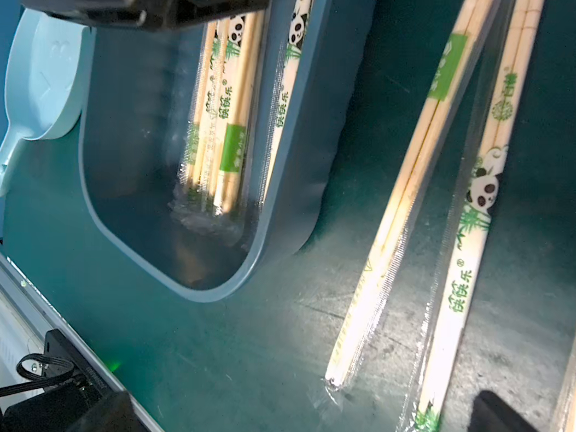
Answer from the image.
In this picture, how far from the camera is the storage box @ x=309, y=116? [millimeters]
152 millimeters
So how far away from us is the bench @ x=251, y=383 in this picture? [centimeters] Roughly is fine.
25 centimeters
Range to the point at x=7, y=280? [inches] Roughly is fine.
20 inches
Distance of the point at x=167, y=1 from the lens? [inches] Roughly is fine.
5 inches
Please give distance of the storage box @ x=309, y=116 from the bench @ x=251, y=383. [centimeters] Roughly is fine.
18 centimeters
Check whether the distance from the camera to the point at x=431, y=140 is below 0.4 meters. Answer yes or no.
Yes
